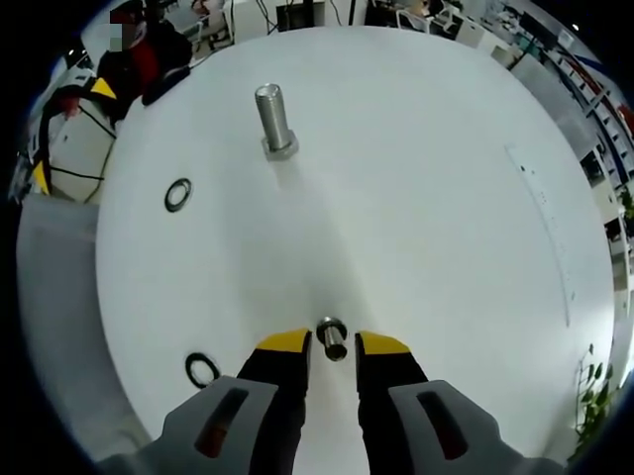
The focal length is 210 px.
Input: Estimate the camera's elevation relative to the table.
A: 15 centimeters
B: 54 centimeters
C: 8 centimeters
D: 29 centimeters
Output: A
